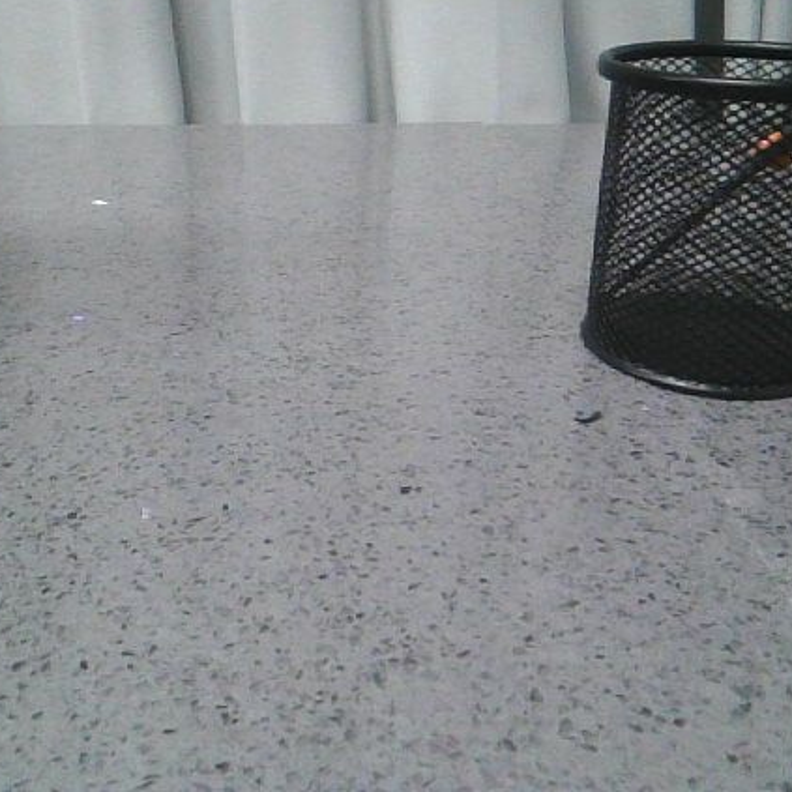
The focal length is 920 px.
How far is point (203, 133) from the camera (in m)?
0.719
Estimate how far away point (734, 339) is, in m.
0.280
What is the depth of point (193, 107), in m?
0.713
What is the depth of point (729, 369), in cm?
28.3
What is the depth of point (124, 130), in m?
0.672
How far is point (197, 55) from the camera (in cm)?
70.2
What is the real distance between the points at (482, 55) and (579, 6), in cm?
10.4
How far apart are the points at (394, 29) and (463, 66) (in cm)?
5.9
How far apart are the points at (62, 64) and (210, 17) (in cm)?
11.8
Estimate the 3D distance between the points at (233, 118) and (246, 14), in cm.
8.9
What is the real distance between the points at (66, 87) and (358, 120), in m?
0.226
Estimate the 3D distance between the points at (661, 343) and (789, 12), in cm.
49.6
